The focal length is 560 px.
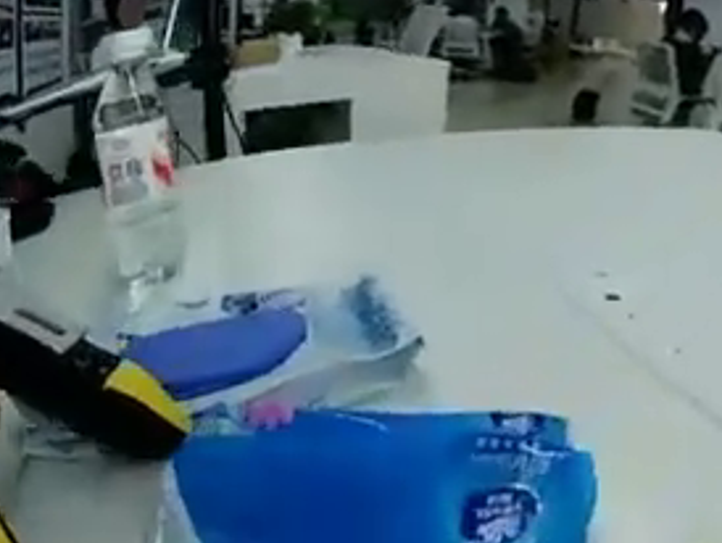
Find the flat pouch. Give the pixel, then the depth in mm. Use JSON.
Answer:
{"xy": [238, 346], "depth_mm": 283}

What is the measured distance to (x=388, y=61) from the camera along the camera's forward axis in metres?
2.11

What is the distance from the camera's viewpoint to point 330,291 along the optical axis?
1.181ft

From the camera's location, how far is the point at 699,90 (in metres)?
2.73

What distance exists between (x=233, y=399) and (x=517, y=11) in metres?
5.62

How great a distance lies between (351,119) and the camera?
207.2 centimetres

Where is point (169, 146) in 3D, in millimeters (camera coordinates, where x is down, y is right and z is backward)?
(-85, -139, -372)

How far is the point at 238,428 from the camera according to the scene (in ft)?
0.57

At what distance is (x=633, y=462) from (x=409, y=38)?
9.338ft

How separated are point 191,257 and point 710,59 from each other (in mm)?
3375

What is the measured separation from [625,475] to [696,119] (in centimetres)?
312.0

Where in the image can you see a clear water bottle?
(140, 183)

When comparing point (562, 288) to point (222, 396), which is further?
point (562, 288)

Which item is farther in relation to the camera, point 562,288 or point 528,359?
point 562,288

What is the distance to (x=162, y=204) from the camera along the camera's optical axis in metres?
0.37

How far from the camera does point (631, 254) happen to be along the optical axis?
0.39m

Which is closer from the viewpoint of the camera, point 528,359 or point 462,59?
point 528,359

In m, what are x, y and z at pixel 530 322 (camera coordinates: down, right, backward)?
(0.030, 0.099, -0.314)

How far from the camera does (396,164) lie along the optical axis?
664mm
